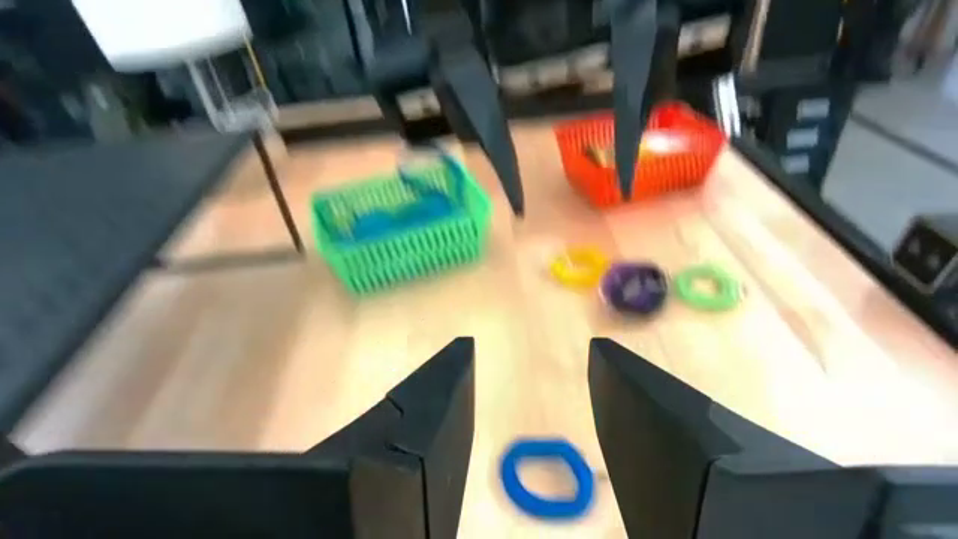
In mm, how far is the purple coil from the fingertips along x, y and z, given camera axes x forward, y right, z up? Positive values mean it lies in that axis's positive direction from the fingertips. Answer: 299, 117, 13
